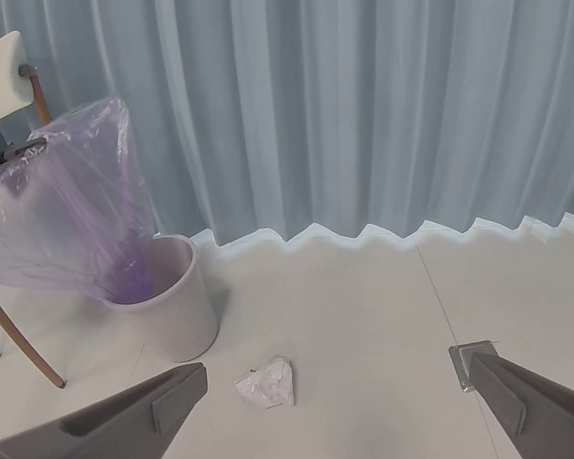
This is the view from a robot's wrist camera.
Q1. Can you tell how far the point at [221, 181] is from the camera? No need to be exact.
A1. roughly 34in

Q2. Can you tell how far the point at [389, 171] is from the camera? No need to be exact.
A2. roughly 31in

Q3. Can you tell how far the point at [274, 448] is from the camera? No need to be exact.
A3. roughly 19in

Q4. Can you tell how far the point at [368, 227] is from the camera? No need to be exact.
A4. roughly 38in

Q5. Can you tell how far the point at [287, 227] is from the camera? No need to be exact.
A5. roughly 36in

